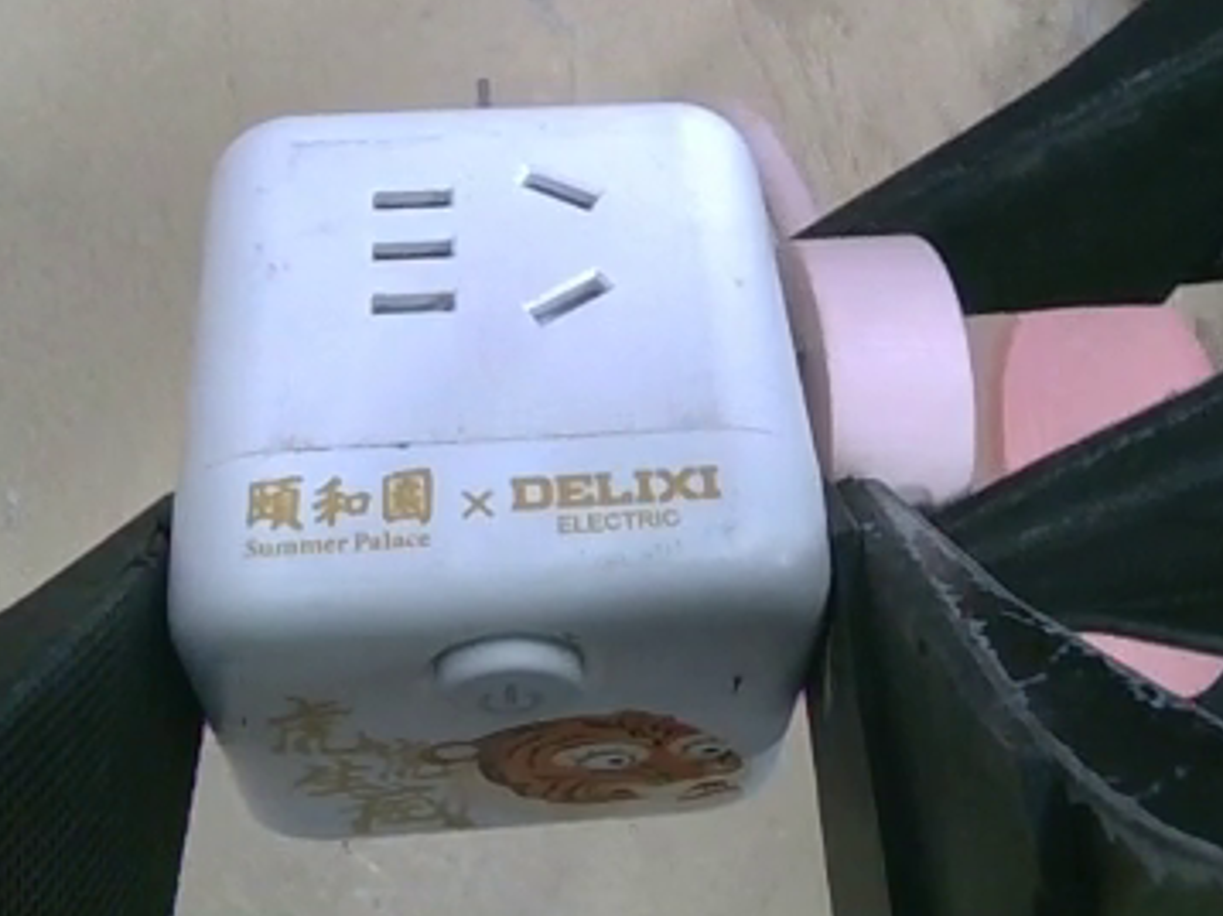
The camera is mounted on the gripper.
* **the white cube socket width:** 54 millimeters
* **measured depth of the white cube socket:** 121 millimeters
